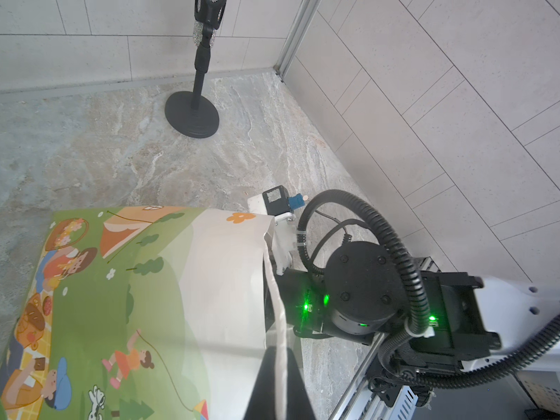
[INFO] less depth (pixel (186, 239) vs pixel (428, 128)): Pixel (186, 239)
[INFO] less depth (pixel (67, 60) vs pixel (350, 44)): Pixel (67, 60)
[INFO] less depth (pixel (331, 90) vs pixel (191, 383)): Pixel (191, 383)
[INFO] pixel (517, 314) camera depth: 179 mm
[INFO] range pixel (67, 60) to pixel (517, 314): 685 mm
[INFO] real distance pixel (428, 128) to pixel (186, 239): 638 mm
